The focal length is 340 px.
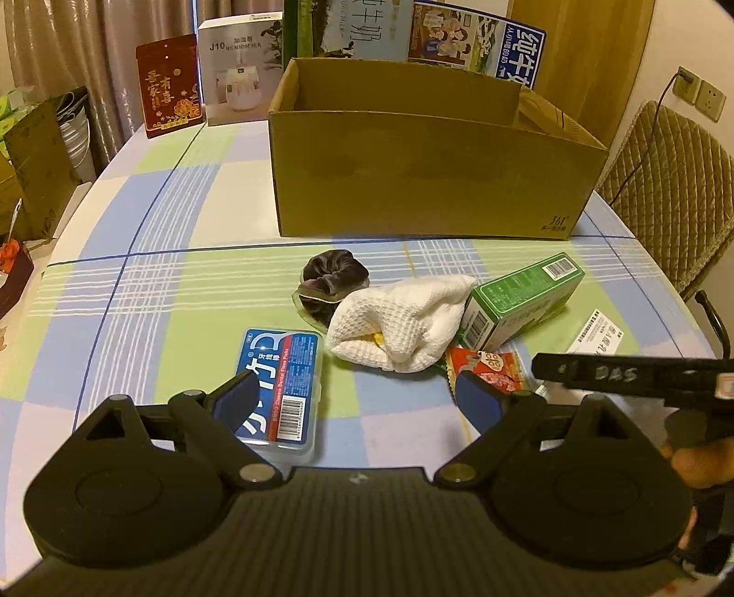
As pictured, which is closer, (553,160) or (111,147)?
(553,160)

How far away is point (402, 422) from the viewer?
8.50 inches

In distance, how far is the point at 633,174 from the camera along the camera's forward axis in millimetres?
671

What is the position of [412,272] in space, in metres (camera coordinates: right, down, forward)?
(0.049, -0.018, 0.311)

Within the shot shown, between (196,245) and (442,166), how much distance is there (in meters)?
0.245

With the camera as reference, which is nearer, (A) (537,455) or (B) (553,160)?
(A) (537,455)

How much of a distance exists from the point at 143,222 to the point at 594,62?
1.028 metres

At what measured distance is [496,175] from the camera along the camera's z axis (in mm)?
285

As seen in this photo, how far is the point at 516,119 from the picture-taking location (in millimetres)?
427

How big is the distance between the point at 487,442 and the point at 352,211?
26.5 cm

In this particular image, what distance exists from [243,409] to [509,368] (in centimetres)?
20.1

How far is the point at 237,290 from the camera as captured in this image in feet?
0.926

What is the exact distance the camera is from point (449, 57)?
0.502 meters

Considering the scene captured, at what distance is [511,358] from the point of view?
0.250 meters

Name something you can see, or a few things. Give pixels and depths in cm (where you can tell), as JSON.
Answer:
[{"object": "quilted chair", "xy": [664, 183]}, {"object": "blue floss case", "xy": [278, 390], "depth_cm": 19.2}, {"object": "wall socket", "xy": [702, 93]}]

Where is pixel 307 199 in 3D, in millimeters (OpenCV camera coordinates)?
(-45, -82, 294)

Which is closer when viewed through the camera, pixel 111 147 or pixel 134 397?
pixel 134 397

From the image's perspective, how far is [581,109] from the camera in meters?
0.689
